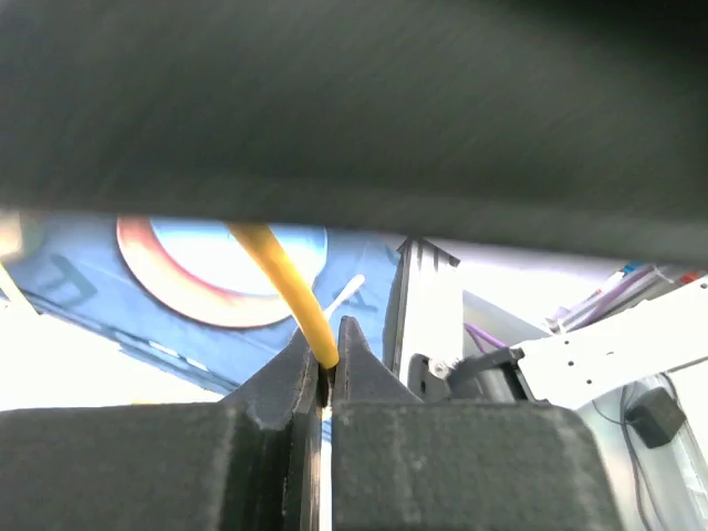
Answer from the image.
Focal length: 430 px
point (51, 333) depth:
338mm
point (469, 366) depth:
383mm
point (219, 320) depth:
405mm
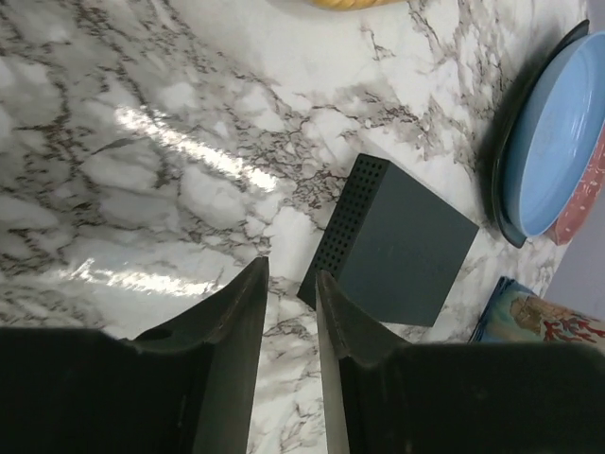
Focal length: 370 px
point (362, 189) depth:
220mm
point (322, 292) depth:
114mm
point (204, 367) depth:
66mm
